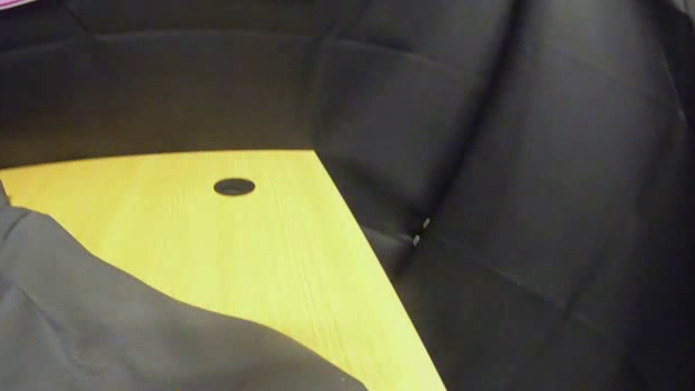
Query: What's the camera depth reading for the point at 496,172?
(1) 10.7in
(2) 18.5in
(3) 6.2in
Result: (2) 18.5in
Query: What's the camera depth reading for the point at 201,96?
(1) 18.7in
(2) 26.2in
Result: (1) 18.7in
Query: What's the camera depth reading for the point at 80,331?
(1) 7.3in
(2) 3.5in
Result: (1) 7.3in
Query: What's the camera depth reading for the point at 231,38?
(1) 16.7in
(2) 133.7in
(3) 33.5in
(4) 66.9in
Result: (1) 16.7in
